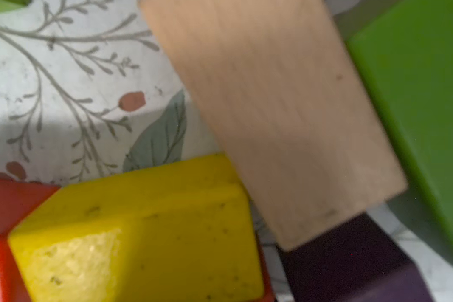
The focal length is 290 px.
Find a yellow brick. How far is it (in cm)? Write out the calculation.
Position in the image: (138, 244)
Edges: (18, 267), (251, 224)
Size in the image = sqrt((251 - 18)^2 + (267 - 224)^2) = 237 px
Actual size ≈ 5.8 cm
Distance = focal length * actual size / size in the image = 290 * 5.8 / 237 = 7.1 cm
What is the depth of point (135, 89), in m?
0.087
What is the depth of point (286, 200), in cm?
6.2
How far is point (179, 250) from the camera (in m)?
0.067
